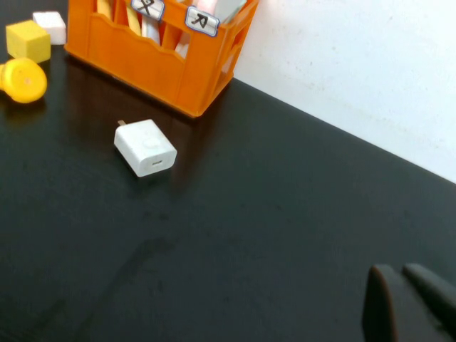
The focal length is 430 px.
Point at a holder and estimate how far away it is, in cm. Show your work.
Position in the image: (143, 60)
Edge pixels: (78, 58), (237, 58)
Apparent span = 237 − 78 = 159 px
Real span ≈ 21.0 cm
Distance = focal length × real span ÷ apparent span = 430 × 21.0 ÷ 159 = 56.8 cm
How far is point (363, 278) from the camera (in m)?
0.472
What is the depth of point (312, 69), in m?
0.614
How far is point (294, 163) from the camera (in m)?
0.565
